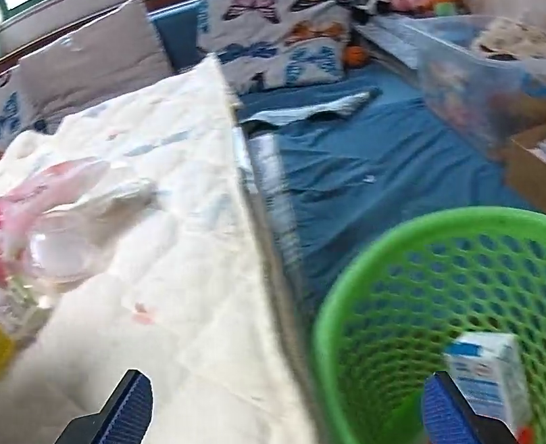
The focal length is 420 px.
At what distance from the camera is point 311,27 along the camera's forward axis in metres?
1.46

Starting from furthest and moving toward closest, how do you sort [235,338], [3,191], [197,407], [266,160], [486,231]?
[266,160]
[3,191]
[486,231]
[235,338]
[197,407]

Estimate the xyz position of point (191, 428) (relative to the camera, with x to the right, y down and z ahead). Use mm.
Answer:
(-43, 105, 193)

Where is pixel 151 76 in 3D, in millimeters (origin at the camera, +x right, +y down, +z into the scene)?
(-473, -577, 1515)

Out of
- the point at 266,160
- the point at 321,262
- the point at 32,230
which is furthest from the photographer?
the point at 266,160

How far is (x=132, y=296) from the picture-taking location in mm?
280

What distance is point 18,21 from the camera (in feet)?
6.30

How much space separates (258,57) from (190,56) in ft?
1.02

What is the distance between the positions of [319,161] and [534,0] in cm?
72.7

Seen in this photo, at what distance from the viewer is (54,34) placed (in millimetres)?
1828

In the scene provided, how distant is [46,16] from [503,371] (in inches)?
102.74

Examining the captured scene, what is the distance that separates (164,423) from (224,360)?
0.05m

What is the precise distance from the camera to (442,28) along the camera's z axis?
3.174 feet

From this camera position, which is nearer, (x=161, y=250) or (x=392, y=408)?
(x=161, y=250)

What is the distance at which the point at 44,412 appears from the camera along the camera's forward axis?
0.21 meters

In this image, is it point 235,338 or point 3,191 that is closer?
point 235,338

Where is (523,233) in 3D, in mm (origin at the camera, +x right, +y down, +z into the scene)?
(214, 5, 311)

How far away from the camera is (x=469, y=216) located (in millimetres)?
324

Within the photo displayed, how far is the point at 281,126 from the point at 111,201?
0.84 metres

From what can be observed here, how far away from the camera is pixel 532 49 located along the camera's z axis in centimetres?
71.9

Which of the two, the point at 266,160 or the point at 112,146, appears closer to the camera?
the point at 112,146

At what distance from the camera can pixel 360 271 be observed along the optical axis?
300 millimetres

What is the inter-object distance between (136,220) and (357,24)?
1.46 metres
